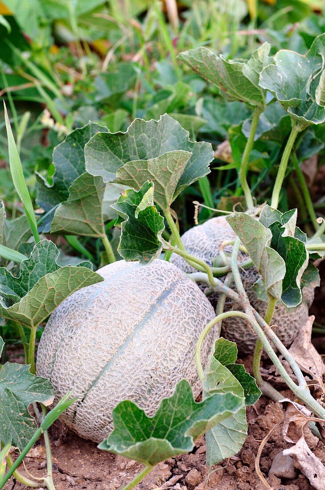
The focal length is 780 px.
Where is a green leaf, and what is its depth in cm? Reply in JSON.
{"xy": [167, 425], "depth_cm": 58.5}
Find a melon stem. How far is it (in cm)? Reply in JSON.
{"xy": [247, 157], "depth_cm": 81.4}
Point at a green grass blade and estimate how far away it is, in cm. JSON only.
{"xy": [20, 178], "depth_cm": 73.6}
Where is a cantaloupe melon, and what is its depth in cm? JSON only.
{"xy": [124, 343], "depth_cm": 67.4}
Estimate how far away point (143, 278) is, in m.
0.711
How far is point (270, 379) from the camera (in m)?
0.756
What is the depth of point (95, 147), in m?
0.716
